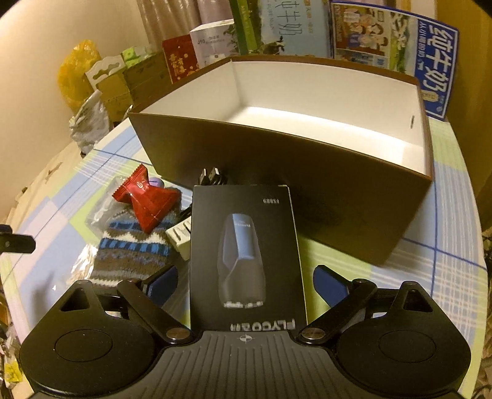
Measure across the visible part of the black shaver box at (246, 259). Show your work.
True span ≈ 7.8 cm
Edges: (190, 259), (299, 259)
Span in pixels = 299 - 190 = 109 px
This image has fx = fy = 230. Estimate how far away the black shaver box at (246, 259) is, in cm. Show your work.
Depth = focal length × true span / span in pixels = 230 × 7.8 / 109 = 16.5 cm
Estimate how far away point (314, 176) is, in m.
0.169
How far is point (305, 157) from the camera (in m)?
0.160
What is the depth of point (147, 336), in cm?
5.3
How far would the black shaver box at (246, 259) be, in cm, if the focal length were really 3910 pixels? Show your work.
Depth = focal length × true span / span in pixels = 3910 × 7.8 / 109 = 279.8 cm
